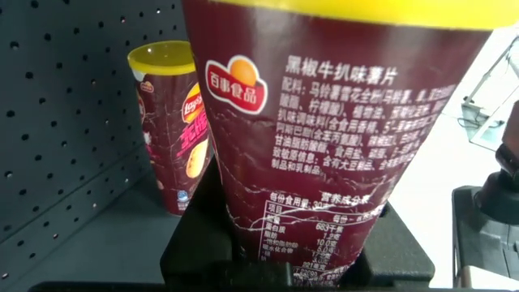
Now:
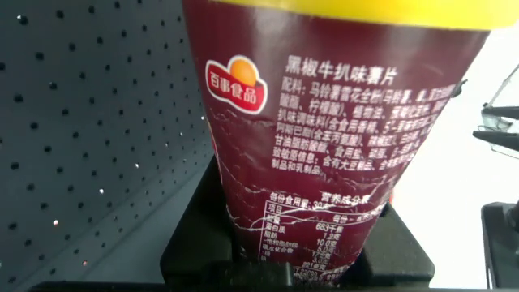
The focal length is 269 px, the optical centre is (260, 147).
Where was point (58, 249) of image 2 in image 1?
[26, 219]
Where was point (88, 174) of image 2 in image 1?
[58, 143]
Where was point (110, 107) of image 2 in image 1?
[81, 74]
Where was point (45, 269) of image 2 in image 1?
[12, 239]
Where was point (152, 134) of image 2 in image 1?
[128, 107]
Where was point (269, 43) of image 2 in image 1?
on the gripper
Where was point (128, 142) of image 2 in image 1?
[101, 113]
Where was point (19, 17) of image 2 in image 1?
out of view
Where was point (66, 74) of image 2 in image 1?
[28, 33]
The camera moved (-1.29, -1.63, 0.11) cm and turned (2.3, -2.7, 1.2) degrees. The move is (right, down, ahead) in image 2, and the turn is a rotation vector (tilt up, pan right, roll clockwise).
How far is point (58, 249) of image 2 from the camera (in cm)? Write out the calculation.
In image 1: (26, 219)
Lens distortion: small
Corrected for the turn = (26, 219) rotated by (-2.3, 2.7, -1.2) degrees = (46, 232)
Shift in y = 232 - 249 = -17 px
Pixels from centre = 232 - 147 = 85 px
Depth = (focal length * move down - pixels from centre * move ahead) / shift = (269 * (-1.63) - 85 * 0.11) / (-17) = (-438.47 - 9.35) / (-17) = -447.82 / (-17) = 26.3 cm
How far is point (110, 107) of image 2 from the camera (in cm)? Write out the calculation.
In image 1: (81, 74)
Lens distortion: small
Corrected for the turn = (81, 74) rotated by (-2.3, 2.7, -1.2) degrees = (99, 91)
Shift in y = 91 - 107 = -16 px
Pixels from centre = 91 - 147 = -56 px
Depth = (focal length * move down - pixels from centre * move ahead) / shift = (269 * (-1.63) - (-56) * 0.11) / (-16) = (-438.47 - (-6.16)) / (-16) = -432.31 / (-16) = 27.0 cm
